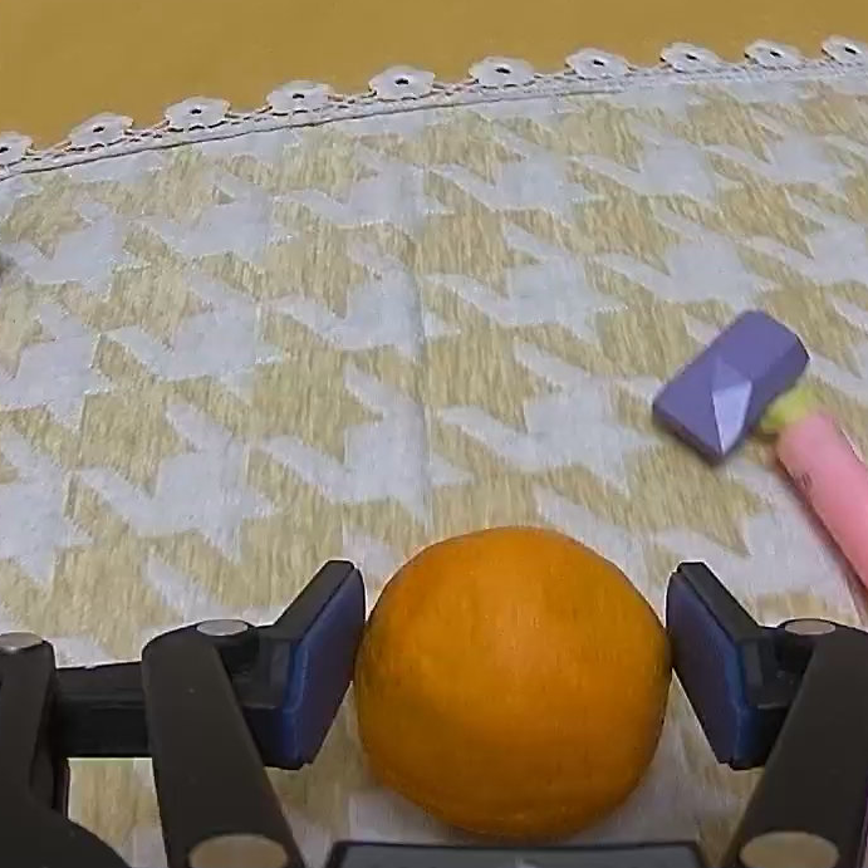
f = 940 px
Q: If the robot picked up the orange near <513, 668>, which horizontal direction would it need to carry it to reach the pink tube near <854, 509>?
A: right
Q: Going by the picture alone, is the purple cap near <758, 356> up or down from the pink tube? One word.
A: up
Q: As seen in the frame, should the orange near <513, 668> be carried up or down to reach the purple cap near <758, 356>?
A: up
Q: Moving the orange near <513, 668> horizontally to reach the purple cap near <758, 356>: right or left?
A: right
